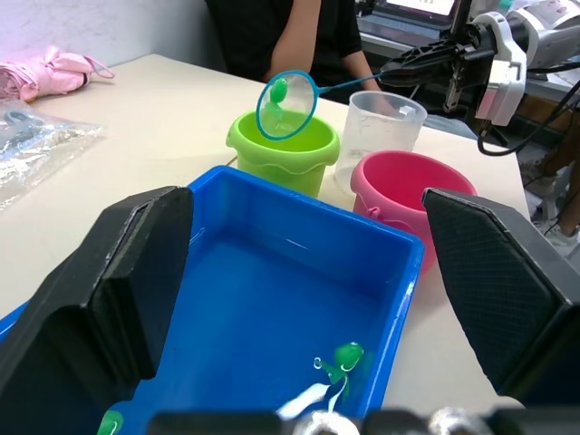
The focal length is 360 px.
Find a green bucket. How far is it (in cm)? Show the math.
Position in the image: (294, 162)
Edges: (232, 126), (332, 164)
Size in the image = sqrt((332 - 232)^2 + (164 - 126)^2) = 107 px
Real size: about 10.7 cm
Depth = focal length * real size / size in the image = 360 * 10.7 / 107 = 36.0 cm
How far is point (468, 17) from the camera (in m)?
0.328
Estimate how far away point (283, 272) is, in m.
0.334
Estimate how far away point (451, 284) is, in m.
0.083
